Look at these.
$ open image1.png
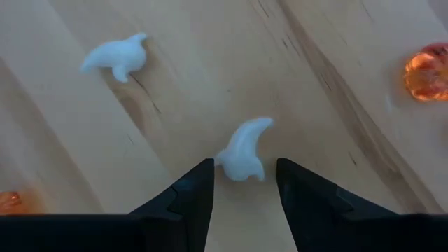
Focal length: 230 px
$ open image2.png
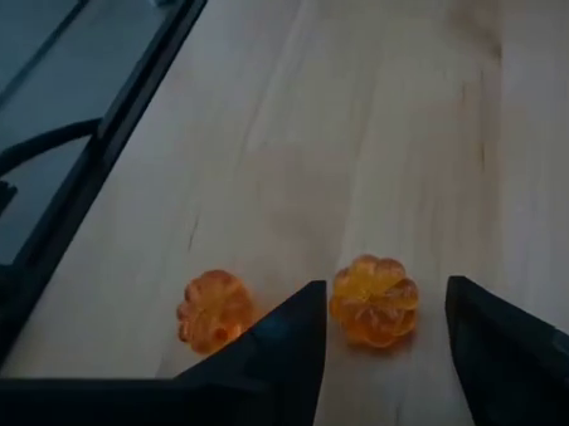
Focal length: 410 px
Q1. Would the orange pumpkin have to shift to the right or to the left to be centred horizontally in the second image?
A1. left

